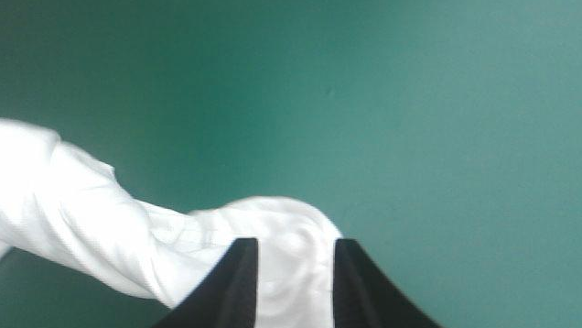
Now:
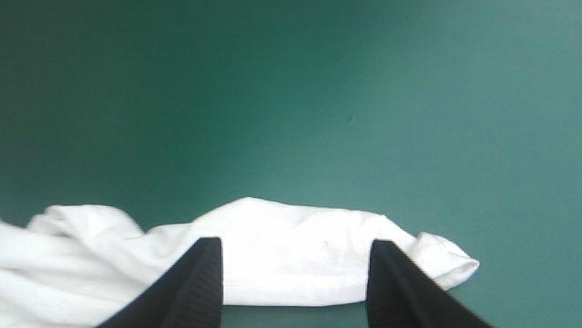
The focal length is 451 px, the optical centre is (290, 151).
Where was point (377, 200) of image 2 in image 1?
[367, 174]
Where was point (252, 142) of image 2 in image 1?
[226, 133]
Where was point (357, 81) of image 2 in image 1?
[331, 51]
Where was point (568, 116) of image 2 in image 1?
[569, 51]
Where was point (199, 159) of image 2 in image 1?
[172, 160]
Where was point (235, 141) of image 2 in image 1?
[208, 135]
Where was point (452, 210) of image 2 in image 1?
[452, 173]
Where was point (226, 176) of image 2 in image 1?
[202, 173]
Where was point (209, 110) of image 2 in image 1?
[177, 107]
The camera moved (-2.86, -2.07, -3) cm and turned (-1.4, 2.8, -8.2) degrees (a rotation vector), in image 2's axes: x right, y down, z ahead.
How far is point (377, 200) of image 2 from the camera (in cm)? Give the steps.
In image 1: (367, 174)
Lens distortion: small
Without the rotation = (367, 174) rotated by (1.4, -2.8, 8.2) degrees = (341, 172)
Parallax in x = 341 − 377 = -36 px
Pixels from centre = 341 − 290 = 51 px
Depth = (focal length × move right − pixels from centre × move ahead) ÷ parallax = (451 × (-2.86) − 51 × (-3)) ÷ (-36) = (-1289.86 − (-153)) ÷ (-36) = -1136.86 ÷ (-36) = 31.6 cm
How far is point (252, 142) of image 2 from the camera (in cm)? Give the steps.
In image 1: (226, 133)
Lens distortion: small
Without the rotation = (226, 133) rotated by (1.4, -2.8, 8.2) degrees = (207, 111)
Parallax in x = 207 − 252 = -45 px
Pixels from centre = 207 − 290 = -83 px
Depth = (focal length × move right − pixels from centre × move ahead) ÷ parallax = (451 × (-2.86) − (-83) × (-3)) ÷ (-45) = (-1289.86 − 249) ÷ (-45) = -1538.86 ÷ (-45) = 34.2 cm
